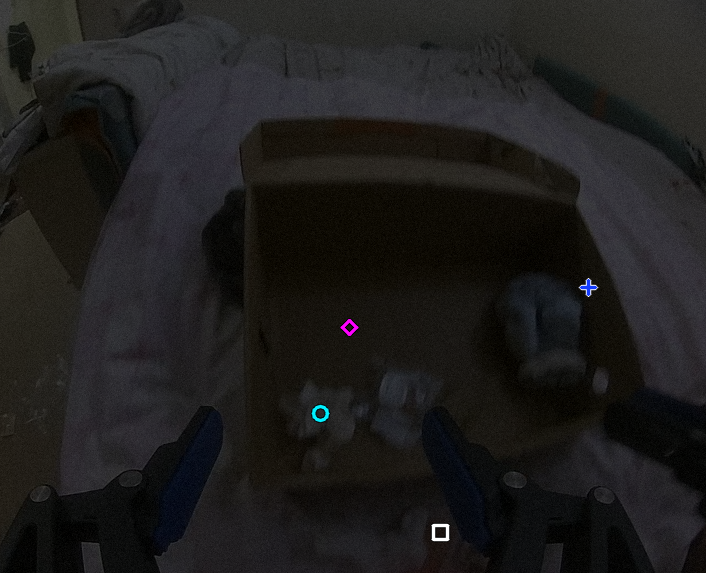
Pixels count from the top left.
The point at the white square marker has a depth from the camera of 7.0 inches.
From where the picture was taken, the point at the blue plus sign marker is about 9.8 inches away.
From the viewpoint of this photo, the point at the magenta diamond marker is 11.1 inches away.
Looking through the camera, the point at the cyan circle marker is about 8.6 inches away.
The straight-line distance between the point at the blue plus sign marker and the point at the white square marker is 9.2 inches.
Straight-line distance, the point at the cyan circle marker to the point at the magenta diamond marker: 3.3 inches.
